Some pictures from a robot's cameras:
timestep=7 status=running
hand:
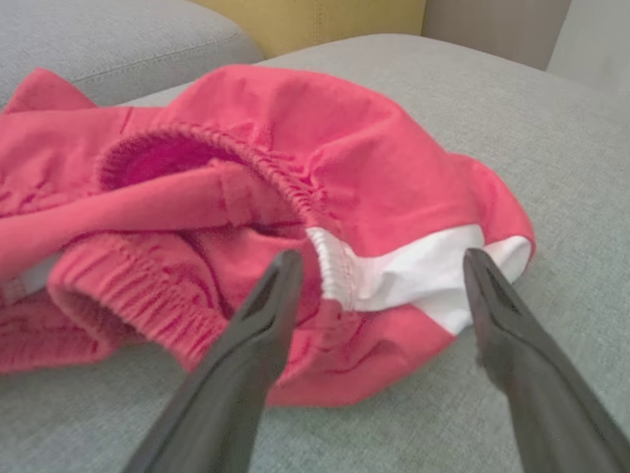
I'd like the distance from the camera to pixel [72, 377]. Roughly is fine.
6 in
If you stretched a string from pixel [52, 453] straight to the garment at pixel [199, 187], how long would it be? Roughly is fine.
3 in
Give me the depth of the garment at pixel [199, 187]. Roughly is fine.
5 in
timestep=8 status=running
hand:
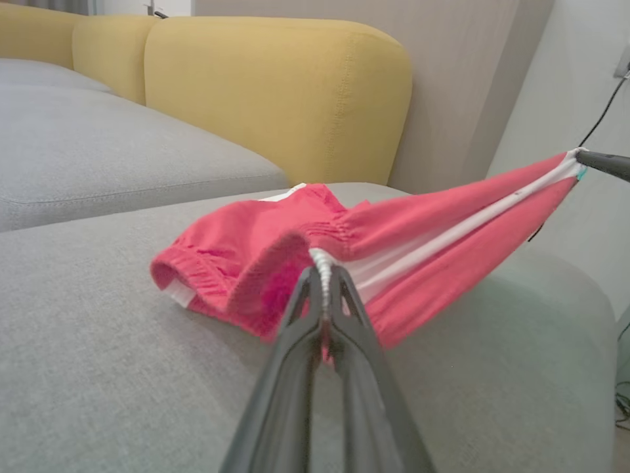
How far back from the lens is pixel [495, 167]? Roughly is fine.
40 in
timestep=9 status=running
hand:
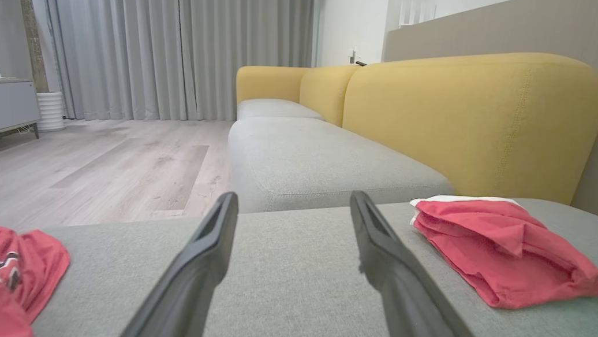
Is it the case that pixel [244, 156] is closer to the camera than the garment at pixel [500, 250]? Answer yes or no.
no
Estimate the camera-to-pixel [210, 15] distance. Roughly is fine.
129 in
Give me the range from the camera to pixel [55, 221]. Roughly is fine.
42 in
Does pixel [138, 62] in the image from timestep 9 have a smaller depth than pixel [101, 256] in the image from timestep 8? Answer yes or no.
no
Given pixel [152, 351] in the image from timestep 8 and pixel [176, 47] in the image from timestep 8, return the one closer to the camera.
pixel [152, 351] in the image from timestep 8
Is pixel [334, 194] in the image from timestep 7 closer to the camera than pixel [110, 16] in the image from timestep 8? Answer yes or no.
yes
